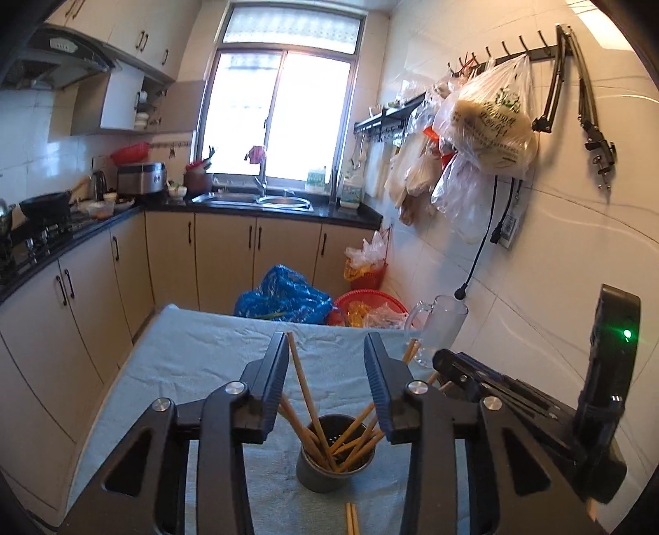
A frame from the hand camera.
Question: Of the two, the cloth-covered table at (197,362) and the spot at (195,201), which is closest to the camera?
Answer: cloth-covered table at (197,362)

Question: In this photo, does the spot at (290,279) lie less than 80 cm from the point the shot was taken from?
Answer: No.

Question: Depth order question: does the spot at (286,109) come after the spot at (277,442) going away from the camera?
Answer: Yes.

Question: Between the spot at (401,138) and the cloth-covered table at (197,362), how far is it, in centimetres? Digits only.
Answer: 130.9

Question: What is the direct line distance between the spot at (383,419) and the spot at (195,201), in centimetres? Digits only.
Answer: 157.4

Question: What's the depth to the spot at (383,419), in centimetres? Digits only.
Answer: 7.5

